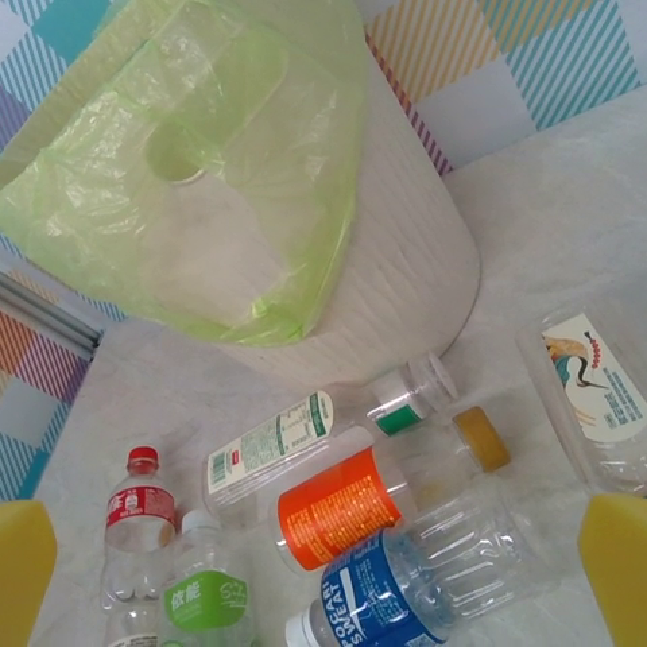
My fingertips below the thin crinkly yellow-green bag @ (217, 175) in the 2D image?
yes
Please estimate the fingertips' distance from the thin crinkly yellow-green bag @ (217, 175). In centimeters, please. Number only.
20
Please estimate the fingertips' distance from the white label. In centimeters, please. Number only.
23
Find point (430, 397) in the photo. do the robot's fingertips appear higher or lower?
lower
